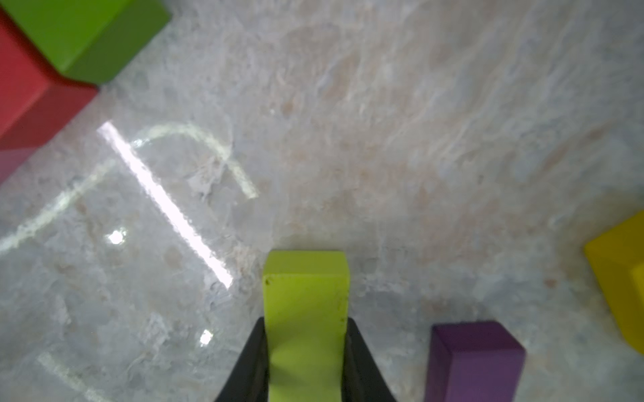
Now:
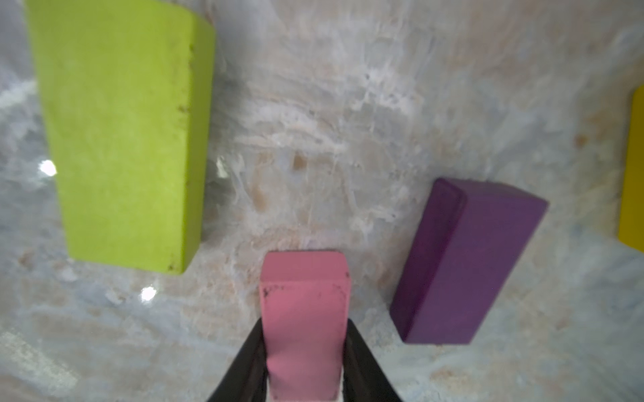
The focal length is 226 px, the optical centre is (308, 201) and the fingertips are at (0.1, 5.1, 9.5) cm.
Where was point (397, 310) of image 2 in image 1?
out of view
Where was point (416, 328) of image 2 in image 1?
out of view
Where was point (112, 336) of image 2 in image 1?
out of view
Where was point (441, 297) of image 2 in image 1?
out of view
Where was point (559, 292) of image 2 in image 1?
[587, 388]
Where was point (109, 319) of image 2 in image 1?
out of view
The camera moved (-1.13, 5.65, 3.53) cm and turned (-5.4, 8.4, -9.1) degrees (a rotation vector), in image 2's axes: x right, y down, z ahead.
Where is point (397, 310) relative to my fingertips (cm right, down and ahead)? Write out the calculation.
Same point in image 1: out of view, so can't triangulate
Depth: about 9.3 cm
Right of the camera: about 3.7 cm
Down from the camera: about 4.2 cm
Offset = (right, down, depth) - fingertips = (3.7, 4.2, 9.3) - (0.1, 5.1, 9.5) = (3.6, -0.9, -0.2) cm
Between the fingers? maybe
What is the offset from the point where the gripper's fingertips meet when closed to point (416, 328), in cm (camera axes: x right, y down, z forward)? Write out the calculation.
Same point in image 1: out of view, so can't triangulate
Depth: about 8.5 cm
Right of the camera: about 4.1 cm
Down from the camera: about 4.5 cm
Offset = (right, down, depth) - fingertips = (4.1, 4.5, 8.5) - (0.1, 5.1, 9.5) = (4.0, -0.6, -1.0) cm
Between the fingers? maybe
